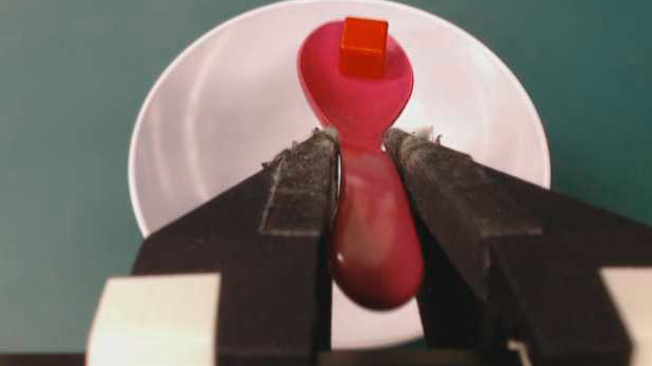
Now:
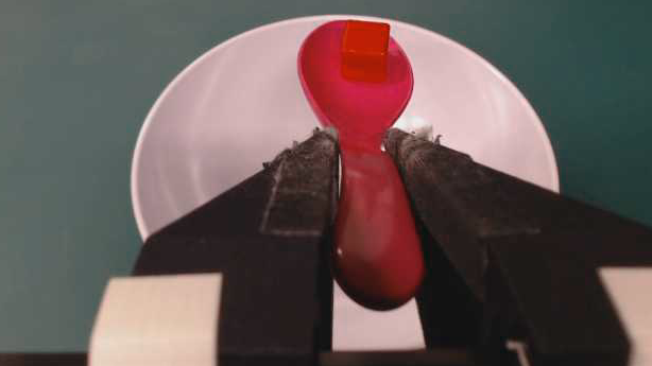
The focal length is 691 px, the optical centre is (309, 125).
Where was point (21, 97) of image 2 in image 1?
[19, 77]
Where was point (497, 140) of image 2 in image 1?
[495, 131]
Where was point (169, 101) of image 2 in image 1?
[166, 91]
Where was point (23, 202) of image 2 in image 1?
[23, 186]
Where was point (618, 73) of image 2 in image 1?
[620, 54]
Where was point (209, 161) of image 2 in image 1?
[207, 149]
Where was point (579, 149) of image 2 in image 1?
[578, 132]
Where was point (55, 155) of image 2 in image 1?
[54, 138]
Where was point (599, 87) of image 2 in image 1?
[600, 68]
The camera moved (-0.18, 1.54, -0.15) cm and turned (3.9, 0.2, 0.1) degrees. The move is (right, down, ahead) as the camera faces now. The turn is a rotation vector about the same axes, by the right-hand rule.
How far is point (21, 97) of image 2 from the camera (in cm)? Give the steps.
In image 1: (19, 77)
Lens distortion: small
With the camera's turn undone = (19, 77) rotated by (-3.9, -0.2, -0.1) degrees = (17, 125)
Parallax in y = 125 - 97 = 28 px
Pixels from centre = 125 - 125 = 0 px
Depth = (focal length * move down - pixels from centre * move ahead) / parallax = (691 * 1.54 - 0 * (-0.15)) / 28 = (1064.14 - 0) / 28 = 1064.14 / 28 = 38.0 cm
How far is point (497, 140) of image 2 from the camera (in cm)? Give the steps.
In image 1: (495, 131)
Lens distortion: small
With the camera's turn undone = (495, 131) rotated by (-3.9, -0.2, -0.1) degrees = (493, 178)
Parallax in y = 178 - 140 = 38 px
Pixels from centre = 178 - 125 = 53 px
Depth = (focal length * move down - pixels from centre * move ahead) / parallax = (691 * 1.54 - 53 * (-0.15)) / 38 = (1064.14 - (-7.95)) / 38 = 1072.09 / 38 = 28.2 cm
